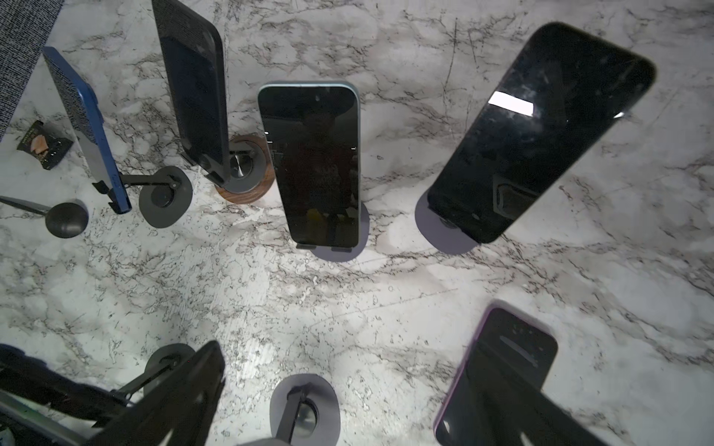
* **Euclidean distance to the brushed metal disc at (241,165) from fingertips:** 30.7 cm
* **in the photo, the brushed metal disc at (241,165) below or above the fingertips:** above
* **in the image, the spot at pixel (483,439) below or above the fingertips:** below
